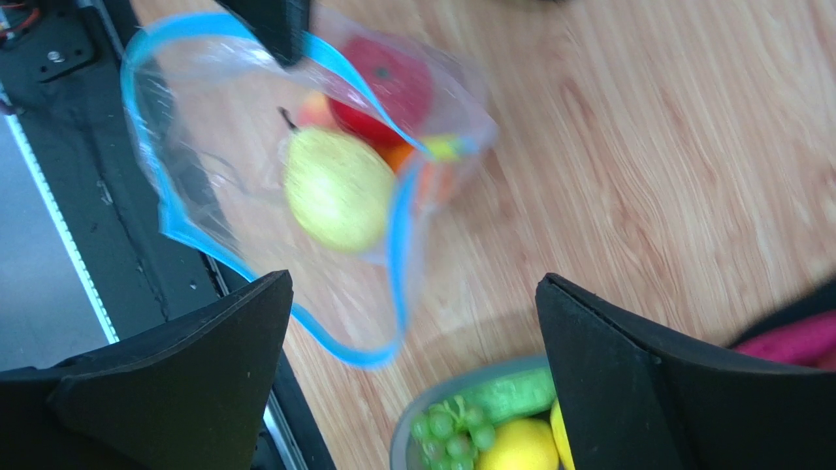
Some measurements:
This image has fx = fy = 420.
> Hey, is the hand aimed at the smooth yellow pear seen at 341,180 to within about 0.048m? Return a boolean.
false
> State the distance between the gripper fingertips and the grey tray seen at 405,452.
26.2cm
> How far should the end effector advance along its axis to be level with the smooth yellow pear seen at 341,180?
14.0cm
